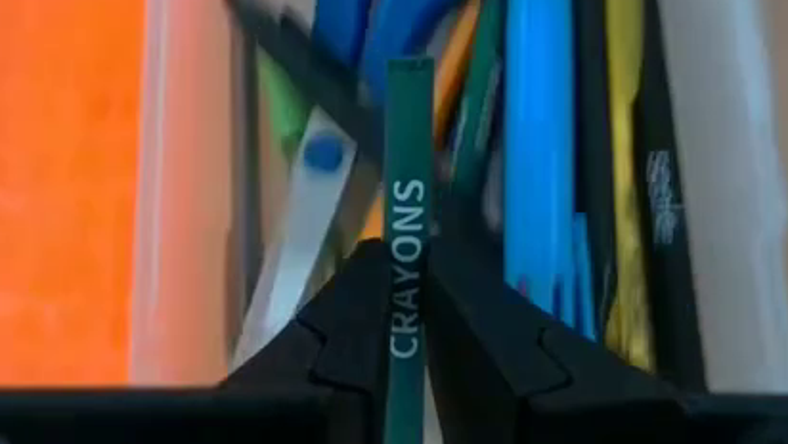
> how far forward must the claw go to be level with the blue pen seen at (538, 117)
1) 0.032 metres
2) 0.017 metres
1
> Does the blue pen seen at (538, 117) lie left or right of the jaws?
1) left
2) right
2
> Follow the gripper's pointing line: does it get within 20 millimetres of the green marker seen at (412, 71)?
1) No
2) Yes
1
